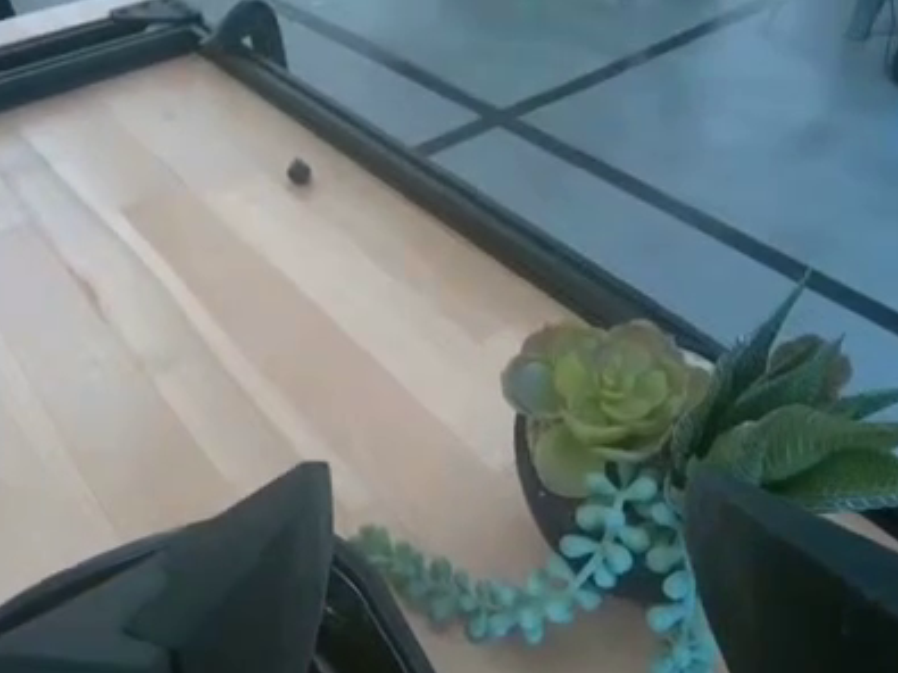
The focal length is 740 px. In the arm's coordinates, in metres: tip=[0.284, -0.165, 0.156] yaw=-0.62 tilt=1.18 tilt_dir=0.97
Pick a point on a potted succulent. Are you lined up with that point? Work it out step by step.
Potted succulent: at (635, 417)
Spot straight below the gripper: below the picture
Offset right in the picture ≈ 0.048 m
Offset up in the picture ≈ 0.102 m
Picture right, in the arm's axes = (cos(yaw), sin(yaw)) = (cos(-0.62), sin(-0.62)) = (0.814, -0.581)
Picture up, in the arm's axes = (-sin(yaw), cos(yaw)) = (0.581, 0.814)
Move = offset right · picture right + offset up · picture up = 0.048 · (0.814, -0.581) + 0.102 · (0.581, 0.814) = (0.098, 0.055) m
Goal = tip + move = (0.284, -0.165) + (0.098, 0.055) = (0.382, -0.110) m
Distance to move = √(0.098² + 0.055²) = 0.112 m
Lined up (within 0.02 m)? 0.112 ≥ 0.02, so no
